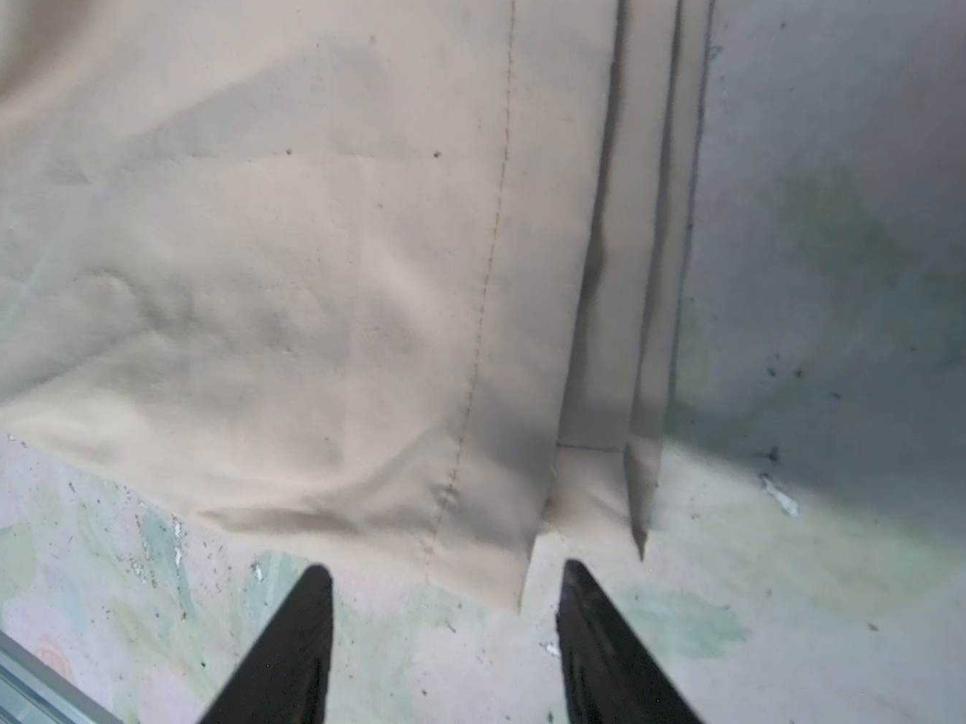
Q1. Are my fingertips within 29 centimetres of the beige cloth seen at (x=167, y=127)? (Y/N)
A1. Y

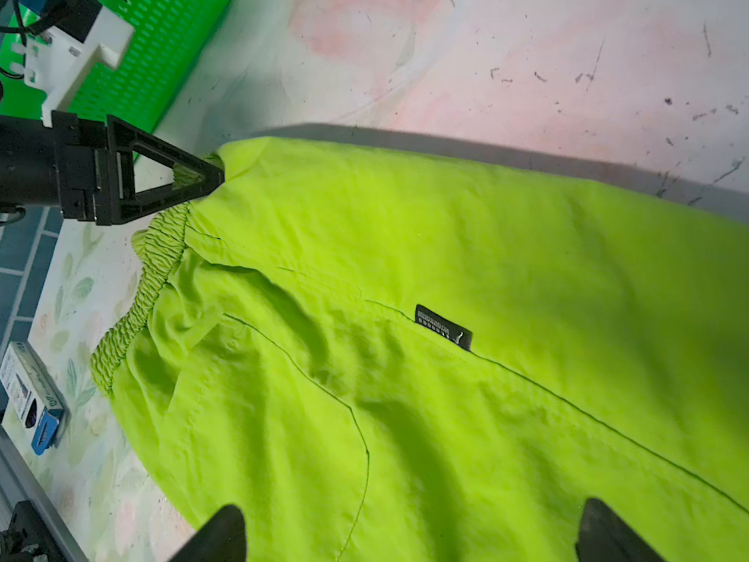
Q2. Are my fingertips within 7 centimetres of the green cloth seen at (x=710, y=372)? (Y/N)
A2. N

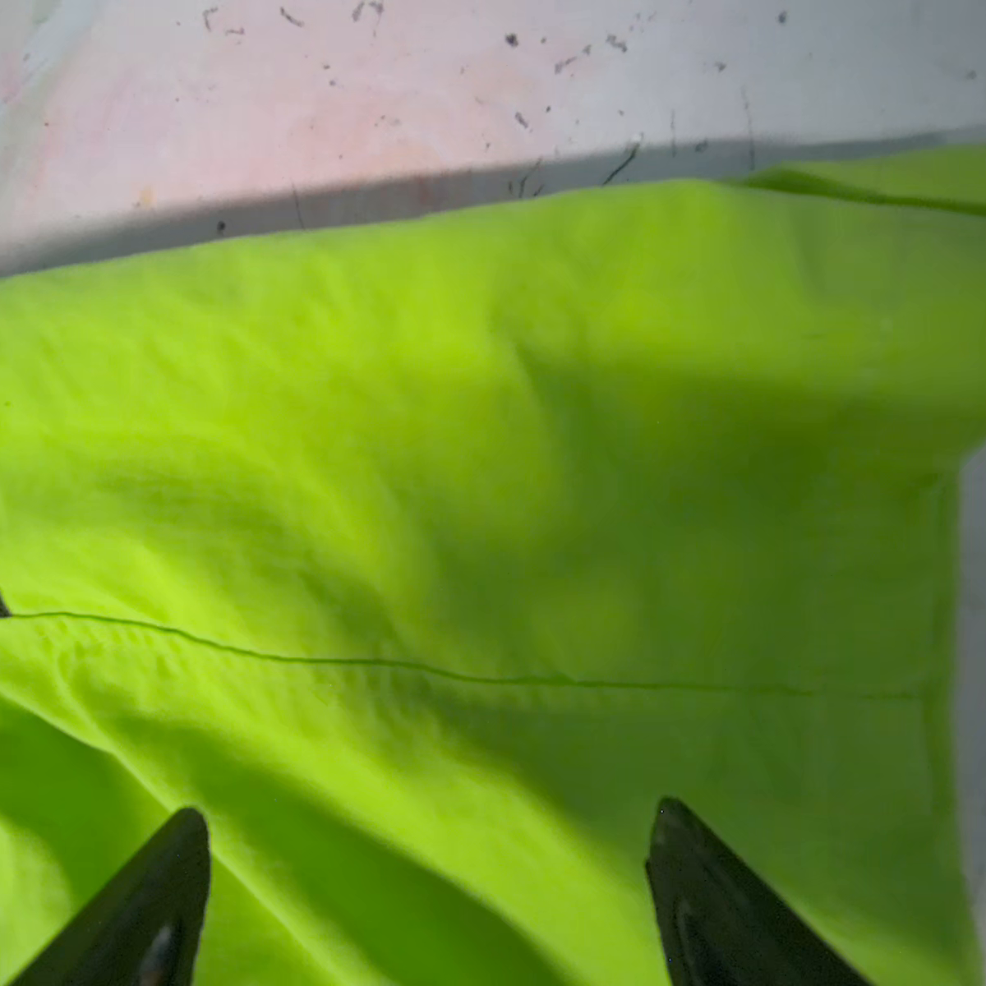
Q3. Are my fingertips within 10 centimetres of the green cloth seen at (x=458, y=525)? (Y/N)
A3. Y

